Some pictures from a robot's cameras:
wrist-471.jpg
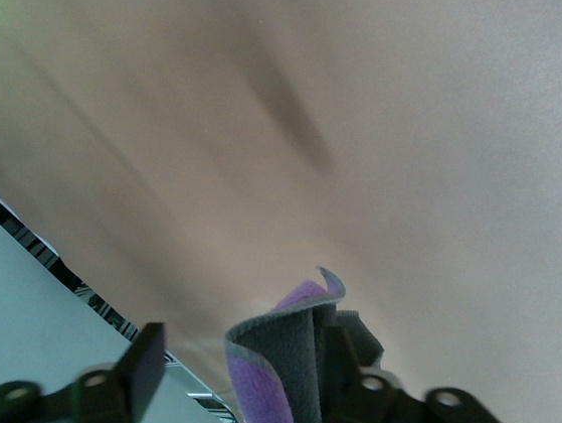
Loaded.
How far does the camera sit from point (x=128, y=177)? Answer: ~492 millimetres.
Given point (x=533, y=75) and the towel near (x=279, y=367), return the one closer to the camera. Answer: The towel near (x=279, y=367).
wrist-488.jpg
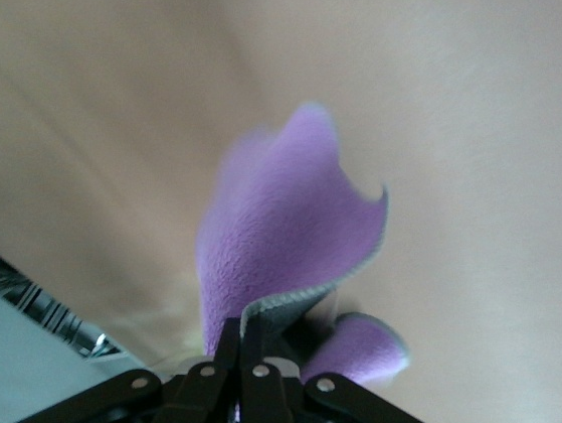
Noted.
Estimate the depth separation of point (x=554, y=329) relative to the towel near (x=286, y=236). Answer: ~508 millimetres.
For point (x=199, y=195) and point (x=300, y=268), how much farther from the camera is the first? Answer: ~396 millimetres.
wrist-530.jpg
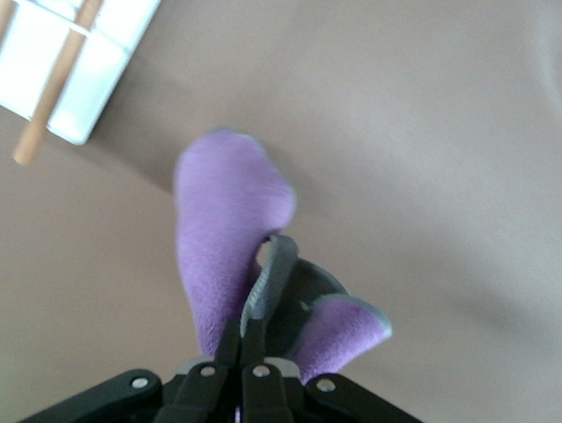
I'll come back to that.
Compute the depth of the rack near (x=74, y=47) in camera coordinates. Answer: ~280 millimetres.
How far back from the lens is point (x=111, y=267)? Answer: ~474 millimetres.
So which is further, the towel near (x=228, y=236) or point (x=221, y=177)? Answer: Point (x=221, y=177).
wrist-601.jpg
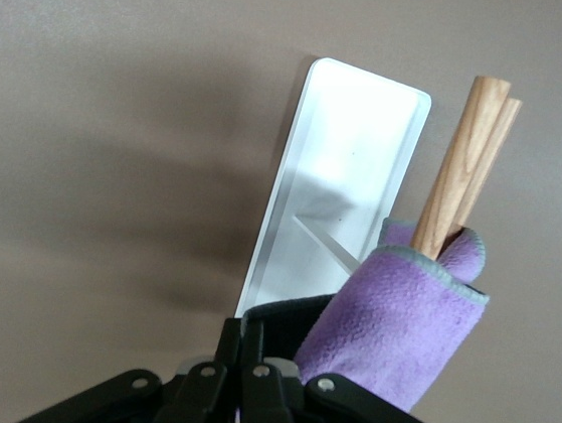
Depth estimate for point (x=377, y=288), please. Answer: ~189 millimetres.
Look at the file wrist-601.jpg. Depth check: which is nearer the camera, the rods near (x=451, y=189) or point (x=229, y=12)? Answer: The rods near (x=451, y=189).
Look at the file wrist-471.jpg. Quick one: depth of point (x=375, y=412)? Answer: ~99 millimetres.
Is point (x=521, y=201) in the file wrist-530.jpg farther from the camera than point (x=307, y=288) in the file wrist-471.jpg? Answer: Yes.
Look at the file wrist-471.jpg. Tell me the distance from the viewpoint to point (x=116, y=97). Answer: ~418 millimetres.
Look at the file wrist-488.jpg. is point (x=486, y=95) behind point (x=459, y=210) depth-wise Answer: No.
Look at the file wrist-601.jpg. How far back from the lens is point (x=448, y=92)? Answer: ~323 millimetres.
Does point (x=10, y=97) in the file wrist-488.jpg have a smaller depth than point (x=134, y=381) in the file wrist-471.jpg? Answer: No.
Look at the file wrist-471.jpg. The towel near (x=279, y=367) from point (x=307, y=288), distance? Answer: ~54 millimetres.
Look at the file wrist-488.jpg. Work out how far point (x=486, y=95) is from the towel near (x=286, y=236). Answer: ~372 millimetres.
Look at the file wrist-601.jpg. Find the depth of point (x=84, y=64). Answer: ~231 millimetres.
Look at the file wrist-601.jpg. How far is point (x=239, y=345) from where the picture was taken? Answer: ~137 millimetres.
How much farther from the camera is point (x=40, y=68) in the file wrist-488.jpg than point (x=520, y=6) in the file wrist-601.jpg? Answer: 154 millimetres.
